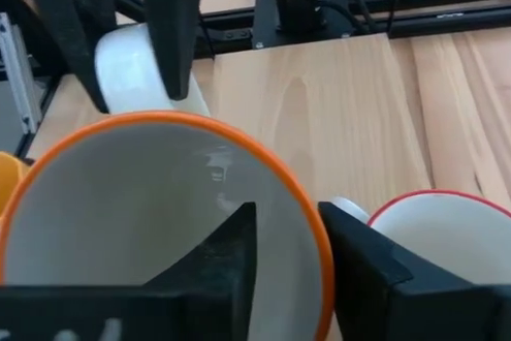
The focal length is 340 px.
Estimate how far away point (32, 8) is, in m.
0.43
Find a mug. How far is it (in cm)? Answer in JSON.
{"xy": [138, 185], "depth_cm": 11.3}
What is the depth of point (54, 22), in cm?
8.6
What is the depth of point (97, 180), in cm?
10.0
